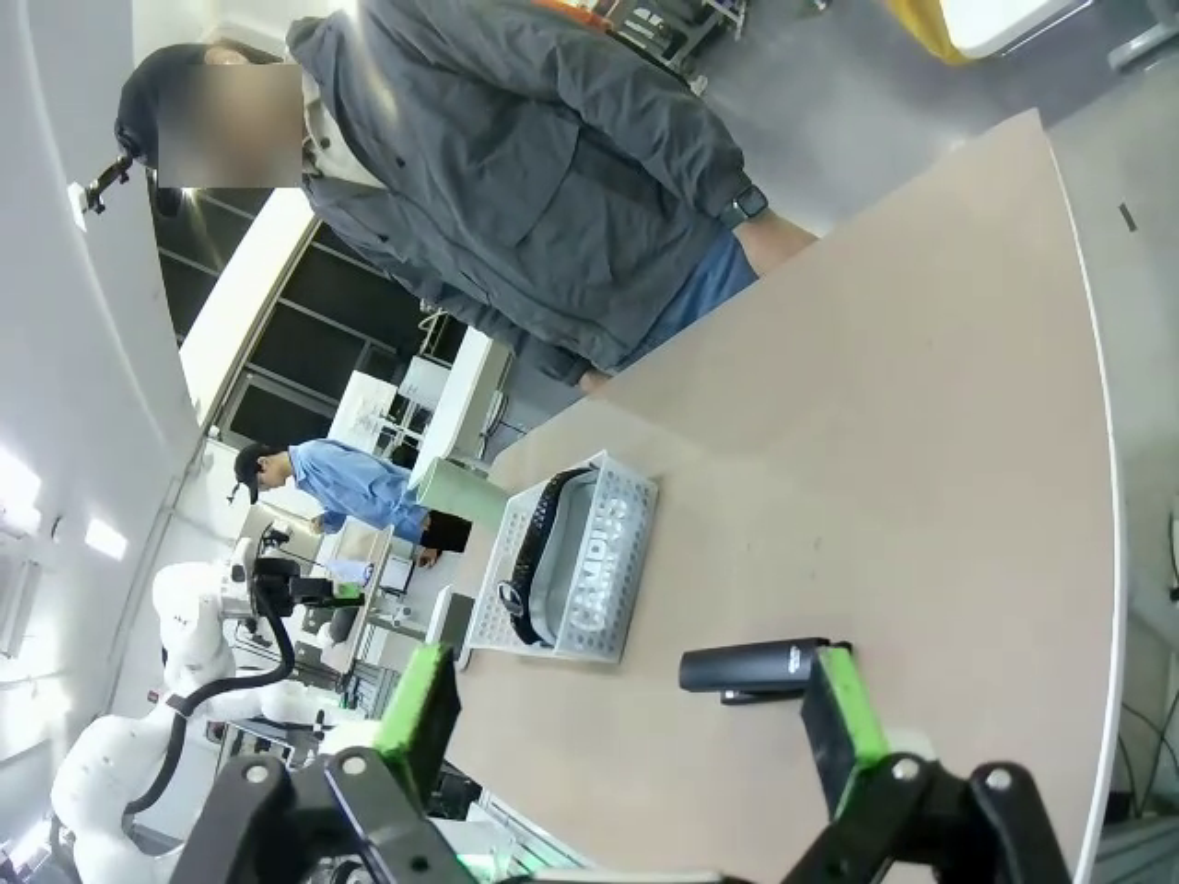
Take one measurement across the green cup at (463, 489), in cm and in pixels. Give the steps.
Actual size ~ 7.8 cm
Edge pixels: (455, 515), (470, 471)
Apparent size = sqrt((470 - 455)**2 + (515 - 471)**2) = 46 px
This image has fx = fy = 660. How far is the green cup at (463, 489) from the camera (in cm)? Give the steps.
Depth = focal length * actual size / apparent size = 660 * 7.8 / 46 = 111.9 cm
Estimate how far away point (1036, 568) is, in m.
0.29
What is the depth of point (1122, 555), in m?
0.25
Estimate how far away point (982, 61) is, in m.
1.52
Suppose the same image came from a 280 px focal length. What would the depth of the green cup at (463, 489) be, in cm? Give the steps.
Depth = focal length * actual size / apparent size = 280 * 7.8 / 46 = 47.5 cm
